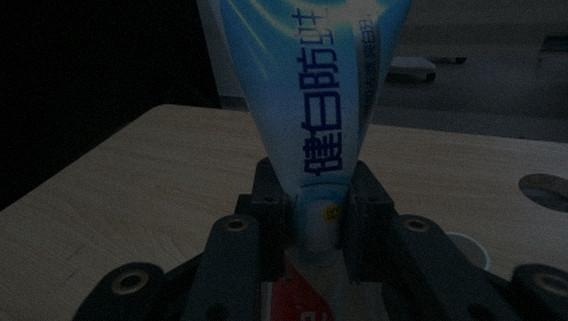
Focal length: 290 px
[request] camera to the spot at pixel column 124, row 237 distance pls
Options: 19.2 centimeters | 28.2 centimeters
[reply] 28.2 centimeters
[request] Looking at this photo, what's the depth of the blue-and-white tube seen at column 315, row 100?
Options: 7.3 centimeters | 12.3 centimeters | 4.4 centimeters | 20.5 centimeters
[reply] 7.3 centimeters
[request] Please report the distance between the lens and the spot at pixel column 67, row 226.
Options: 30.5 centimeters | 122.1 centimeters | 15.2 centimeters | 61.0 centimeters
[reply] 30.5 centimeters
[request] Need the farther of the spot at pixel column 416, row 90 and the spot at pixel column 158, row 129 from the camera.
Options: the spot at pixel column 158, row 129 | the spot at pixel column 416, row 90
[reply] the spot at pixel column 416, row 90
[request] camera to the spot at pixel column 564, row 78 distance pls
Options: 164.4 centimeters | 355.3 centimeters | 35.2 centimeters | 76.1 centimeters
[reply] 164.4 centimeters
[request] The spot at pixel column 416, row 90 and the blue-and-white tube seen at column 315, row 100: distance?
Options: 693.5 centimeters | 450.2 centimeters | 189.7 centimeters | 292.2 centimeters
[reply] 189.7 centimeters
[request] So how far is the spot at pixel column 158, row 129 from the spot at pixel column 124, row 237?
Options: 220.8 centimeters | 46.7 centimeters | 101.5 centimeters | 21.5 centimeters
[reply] 21.5 centimeters
